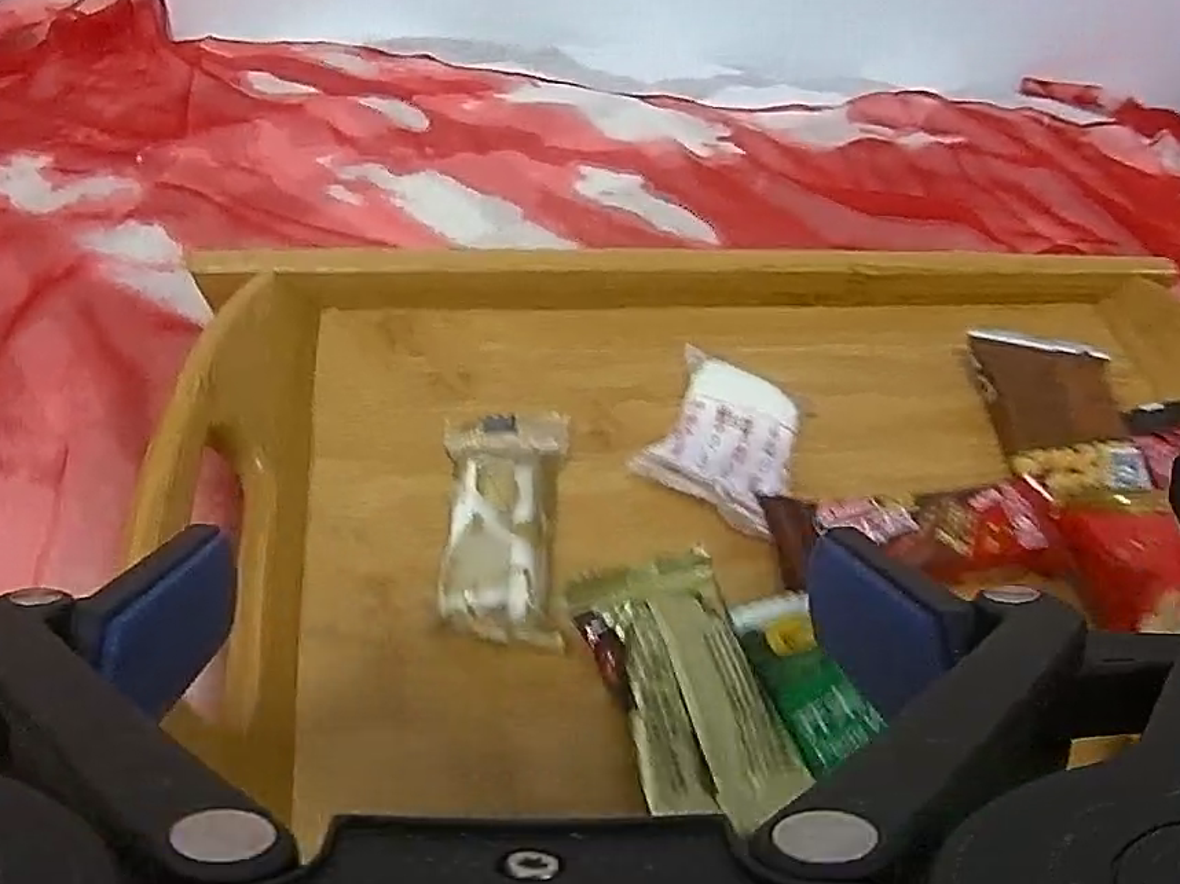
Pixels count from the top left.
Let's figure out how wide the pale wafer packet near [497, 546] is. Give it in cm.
roughly 2.6 cm
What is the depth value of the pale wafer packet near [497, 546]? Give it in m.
The camera is 0.242 m from the pale wafer packet near [497, 546].
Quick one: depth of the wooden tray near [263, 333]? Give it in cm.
Maybe 29.3 cm.
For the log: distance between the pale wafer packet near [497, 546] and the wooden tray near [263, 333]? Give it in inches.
roughly 3.9 in
